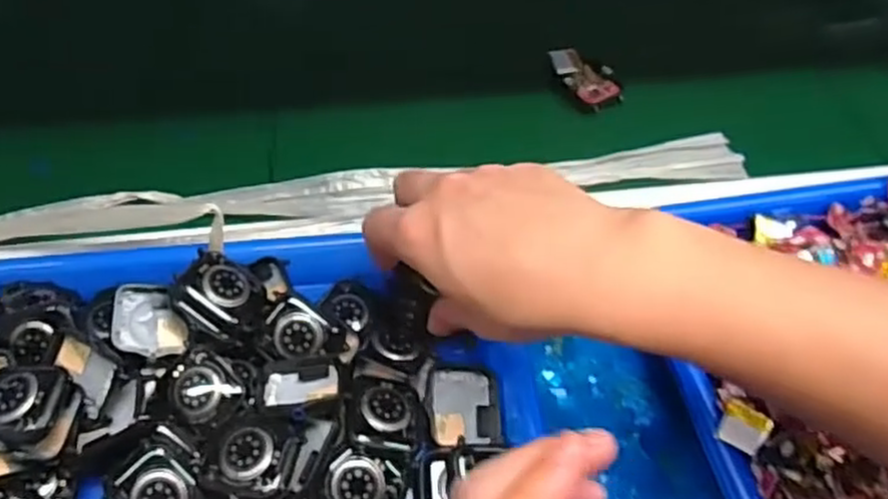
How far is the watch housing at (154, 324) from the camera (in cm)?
38.6
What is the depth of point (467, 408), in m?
0.367
